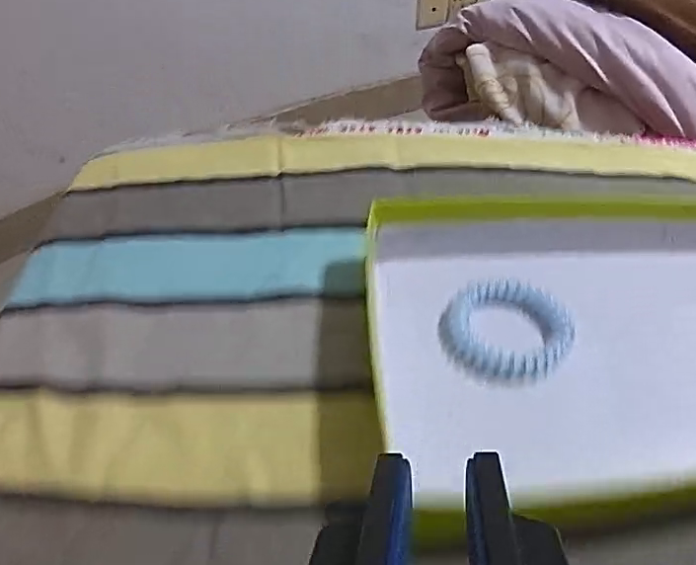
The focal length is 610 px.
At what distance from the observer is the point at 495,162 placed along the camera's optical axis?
14.03 inches

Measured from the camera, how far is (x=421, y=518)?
0.175m

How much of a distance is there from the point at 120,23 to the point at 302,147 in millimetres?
861

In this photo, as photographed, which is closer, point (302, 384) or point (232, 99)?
point (302, 384)

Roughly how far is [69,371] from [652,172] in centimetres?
35.4

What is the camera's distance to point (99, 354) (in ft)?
0.842

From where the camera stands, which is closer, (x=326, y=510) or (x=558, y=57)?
(x=326, y=510)

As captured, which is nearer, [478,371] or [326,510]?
[326,510]

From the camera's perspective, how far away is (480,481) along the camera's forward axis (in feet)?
0.341

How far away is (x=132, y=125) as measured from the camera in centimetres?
115.5

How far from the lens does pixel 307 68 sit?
1.282 meters

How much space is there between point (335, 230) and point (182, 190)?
0.101 metres

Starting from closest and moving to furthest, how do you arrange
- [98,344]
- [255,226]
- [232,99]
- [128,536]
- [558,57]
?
[128,536]
[98,344]
[255,226]
[558,57]
[232,99]

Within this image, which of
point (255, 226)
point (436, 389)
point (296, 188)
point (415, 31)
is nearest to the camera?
point (436, 389)

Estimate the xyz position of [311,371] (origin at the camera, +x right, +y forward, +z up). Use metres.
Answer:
(-0.015, 0.247, -0.036)

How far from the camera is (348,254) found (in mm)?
301

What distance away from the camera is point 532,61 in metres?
0.607

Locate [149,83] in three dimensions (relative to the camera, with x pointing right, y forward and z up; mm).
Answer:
(-404, 1121, 393)

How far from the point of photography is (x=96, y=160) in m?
0.380

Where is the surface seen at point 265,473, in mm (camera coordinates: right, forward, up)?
(-32, 213, -69)

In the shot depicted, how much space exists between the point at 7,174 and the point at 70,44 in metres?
0.278

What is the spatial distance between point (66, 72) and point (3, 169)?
22.5cm

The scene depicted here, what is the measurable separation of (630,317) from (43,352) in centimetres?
27.5
